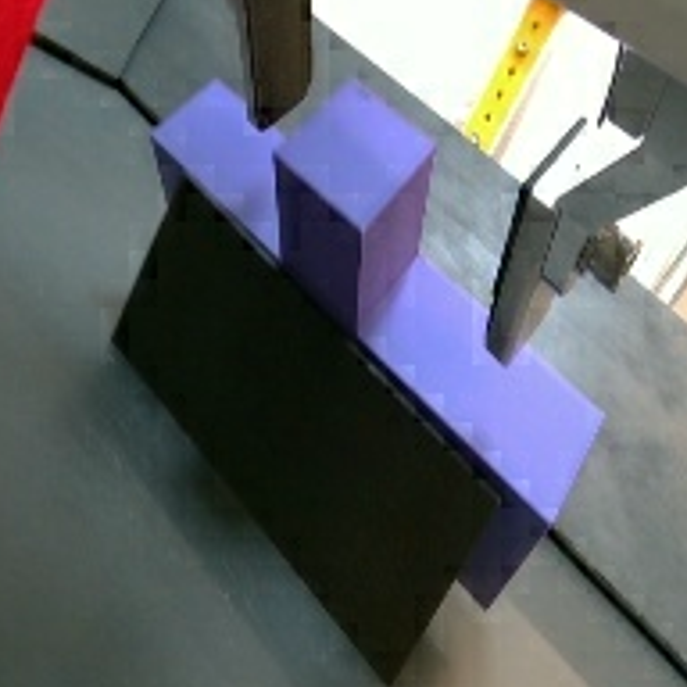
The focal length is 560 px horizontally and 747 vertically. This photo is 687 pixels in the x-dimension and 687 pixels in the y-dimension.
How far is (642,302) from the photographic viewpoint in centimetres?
44.0

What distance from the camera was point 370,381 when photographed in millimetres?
152

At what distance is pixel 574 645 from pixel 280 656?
175mm

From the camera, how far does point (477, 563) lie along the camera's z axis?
17.7 centimetres

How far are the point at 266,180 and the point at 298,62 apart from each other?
35 mm

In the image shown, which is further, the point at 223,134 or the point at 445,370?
the point at 223,134

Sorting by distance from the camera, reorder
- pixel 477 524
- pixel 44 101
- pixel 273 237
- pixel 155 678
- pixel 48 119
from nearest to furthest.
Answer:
1. pixel 155 678
2. pixel 477 524
3. pixel 273 237
4. pixel 48 119
5. pixel 44 101

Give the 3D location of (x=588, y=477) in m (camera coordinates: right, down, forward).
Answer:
(0.162, 0.066, 0.369)

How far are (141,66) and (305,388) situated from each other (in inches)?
16.77

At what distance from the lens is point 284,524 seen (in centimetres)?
16.2

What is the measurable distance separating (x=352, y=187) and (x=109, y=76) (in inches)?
16.30

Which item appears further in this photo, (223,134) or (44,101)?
(44,101)

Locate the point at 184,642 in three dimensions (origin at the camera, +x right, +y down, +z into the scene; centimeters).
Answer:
(-3.3, 4.7, 11.8)

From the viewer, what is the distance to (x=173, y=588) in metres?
0.127

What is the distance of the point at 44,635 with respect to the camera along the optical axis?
10.0 centimetres

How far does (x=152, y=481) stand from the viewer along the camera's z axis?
148mm

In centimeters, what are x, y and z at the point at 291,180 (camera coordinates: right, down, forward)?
(-1.3, -3.1, 14.0)

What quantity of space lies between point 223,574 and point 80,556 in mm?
36

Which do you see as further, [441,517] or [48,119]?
[48,119]

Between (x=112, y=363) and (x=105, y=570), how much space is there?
0.226ft

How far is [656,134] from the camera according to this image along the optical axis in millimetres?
85

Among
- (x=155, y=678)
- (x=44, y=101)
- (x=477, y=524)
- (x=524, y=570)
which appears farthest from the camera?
(x=44, y=101)

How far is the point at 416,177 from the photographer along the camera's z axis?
0.466ft
